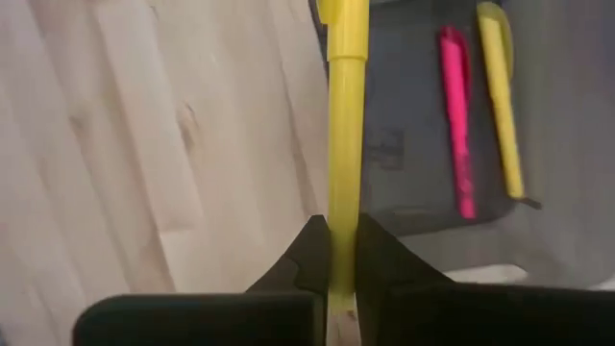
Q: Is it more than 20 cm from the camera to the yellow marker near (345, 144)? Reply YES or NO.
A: NO
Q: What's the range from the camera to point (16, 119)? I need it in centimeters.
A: 26.2
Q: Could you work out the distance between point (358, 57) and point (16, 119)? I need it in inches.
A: 12.4
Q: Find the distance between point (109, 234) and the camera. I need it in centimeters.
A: 27.6
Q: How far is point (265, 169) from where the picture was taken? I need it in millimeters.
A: 252
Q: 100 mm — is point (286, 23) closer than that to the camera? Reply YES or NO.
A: NO
